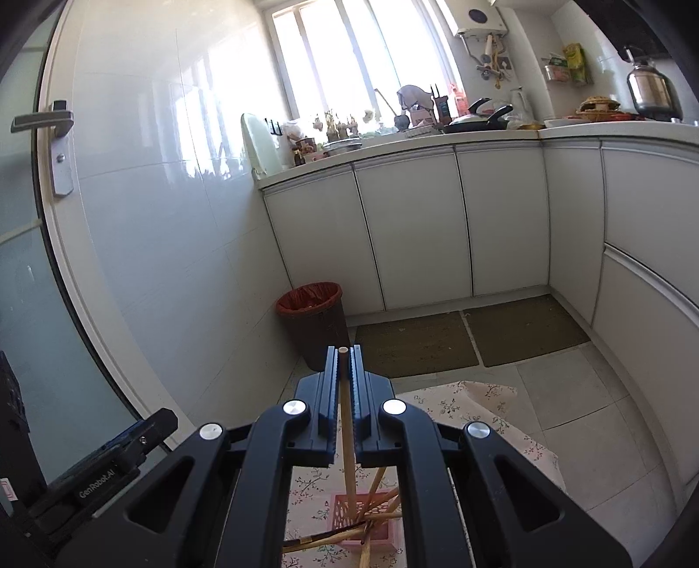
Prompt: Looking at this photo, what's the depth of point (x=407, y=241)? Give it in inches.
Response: 41 in.

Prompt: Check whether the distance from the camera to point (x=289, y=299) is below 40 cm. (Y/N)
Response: N.

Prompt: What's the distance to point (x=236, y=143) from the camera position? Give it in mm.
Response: 889 mm.

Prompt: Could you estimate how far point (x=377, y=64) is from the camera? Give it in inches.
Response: 49 in.

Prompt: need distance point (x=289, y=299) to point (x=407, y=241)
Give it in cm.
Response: 53 cm.

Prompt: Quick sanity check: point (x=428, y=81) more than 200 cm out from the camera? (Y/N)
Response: N.

